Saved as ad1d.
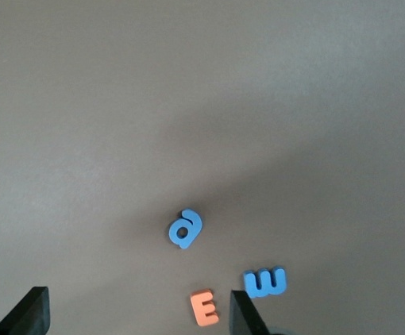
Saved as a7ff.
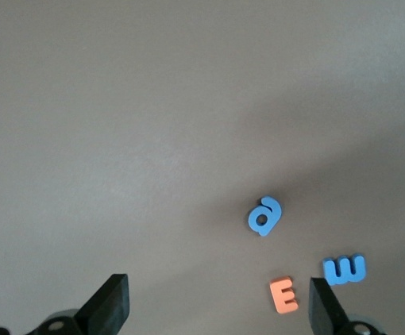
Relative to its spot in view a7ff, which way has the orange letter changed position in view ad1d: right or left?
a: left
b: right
a
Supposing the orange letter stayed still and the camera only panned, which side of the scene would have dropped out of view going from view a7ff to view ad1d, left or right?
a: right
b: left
b
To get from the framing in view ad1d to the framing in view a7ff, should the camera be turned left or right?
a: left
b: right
a
